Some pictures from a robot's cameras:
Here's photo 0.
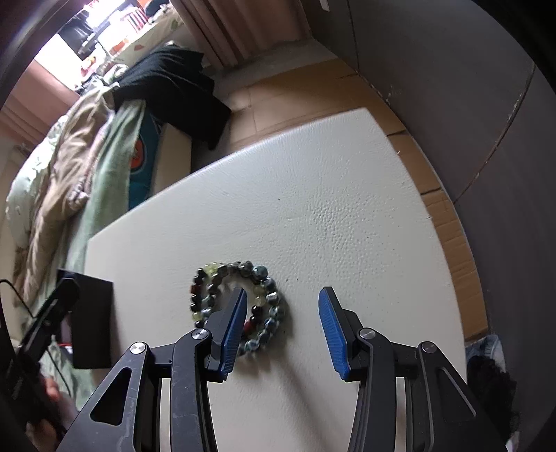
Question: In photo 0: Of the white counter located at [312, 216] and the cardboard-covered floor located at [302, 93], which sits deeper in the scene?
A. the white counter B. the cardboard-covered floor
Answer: B. the cardboard-covered floor

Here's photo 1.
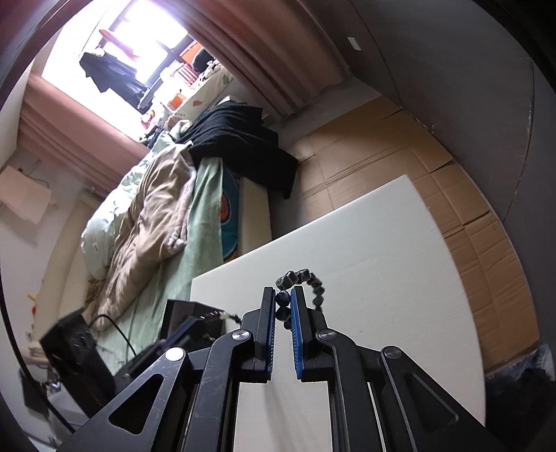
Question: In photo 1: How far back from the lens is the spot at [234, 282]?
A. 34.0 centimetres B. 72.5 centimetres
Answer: A. 34.0 centimetres

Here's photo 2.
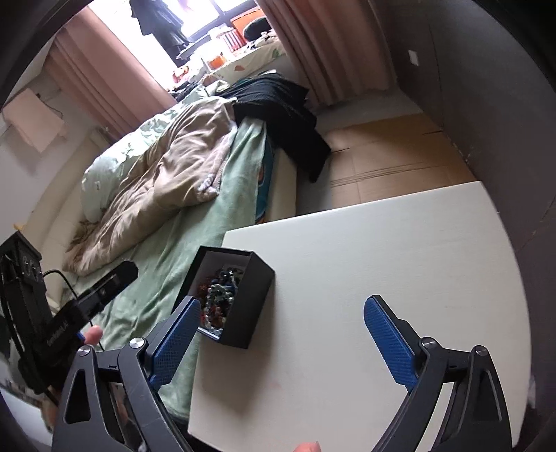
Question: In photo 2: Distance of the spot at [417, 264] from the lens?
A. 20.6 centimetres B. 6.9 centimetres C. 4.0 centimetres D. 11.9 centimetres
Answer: A. 20.6 centimetres

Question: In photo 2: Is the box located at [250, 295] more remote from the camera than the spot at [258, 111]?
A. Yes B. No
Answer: B. No

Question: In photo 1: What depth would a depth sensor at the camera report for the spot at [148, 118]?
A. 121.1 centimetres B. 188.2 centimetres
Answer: B. 188.2 centimetres

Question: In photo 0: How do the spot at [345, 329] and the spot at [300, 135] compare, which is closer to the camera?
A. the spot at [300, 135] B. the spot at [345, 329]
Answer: B. the spot at [345, 329]

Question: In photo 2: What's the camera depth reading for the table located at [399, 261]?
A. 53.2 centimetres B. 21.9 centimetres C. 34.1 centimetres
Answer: B. 21.9 centimetres

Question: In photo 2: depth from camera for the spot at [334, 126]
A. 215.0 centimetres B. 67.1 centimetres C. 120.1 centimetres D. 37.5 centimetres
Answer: C. 120.1 centimetres

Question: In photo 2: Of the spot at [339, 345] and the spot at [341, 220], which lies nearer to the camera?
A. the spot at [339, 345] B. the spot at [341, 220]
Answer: A. the spot at [339, 345]

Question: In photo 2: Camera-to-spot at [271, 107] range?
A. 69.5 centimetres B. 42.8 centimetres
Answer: A. 69.5 centimetres

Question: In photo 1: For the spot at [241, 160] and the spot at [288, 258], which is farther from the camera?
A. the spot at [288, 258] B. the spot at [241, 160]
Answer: B. the spot at [241, 160]

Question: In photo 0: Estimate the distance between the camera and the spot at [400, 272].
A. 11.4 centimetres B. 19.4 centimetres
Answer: A. 11.4 centimetres

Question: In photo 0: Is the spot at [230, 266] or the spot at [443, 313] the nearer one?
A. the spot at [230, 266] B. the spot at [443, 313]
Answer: B. the spot at [443, 313]

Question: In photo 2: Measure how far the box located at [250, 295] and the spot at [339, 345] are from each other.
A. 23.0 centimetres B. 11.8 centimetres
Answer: B. 11.8 centimetres

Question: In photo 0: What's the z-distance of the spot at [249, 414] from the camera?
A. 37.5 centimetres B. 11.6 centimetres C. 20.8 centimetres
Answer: B. 11.6 centimetres

